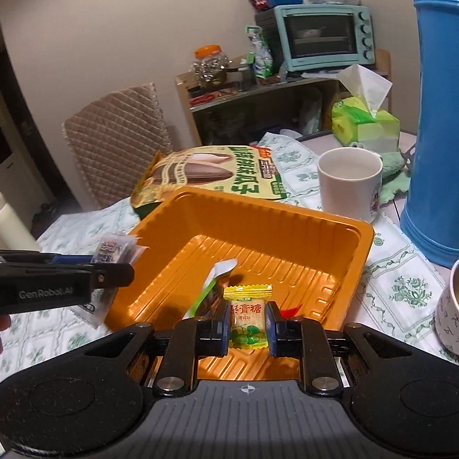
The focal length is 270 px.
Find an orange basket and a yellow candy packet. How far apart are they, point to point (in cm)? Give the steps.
Orange basket: at (311, 255), depth ~ 29.0 cm
Yellow candy packet: at (247, 298), depth ~ 14.1 cm
Gap in the image plane ~ 7.4 cm
Depth gap = 29.0 - 14.1 = 14.9 cm
Total distance = sqrt(gap in the image plane**2 + depth gap**2) = sqrt(7.4**2 + 14.9**2) = 16.6 cm
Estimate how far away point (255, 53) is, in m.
0.924
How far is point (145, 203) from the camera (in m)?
0.398
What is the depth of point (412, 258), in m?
0.270
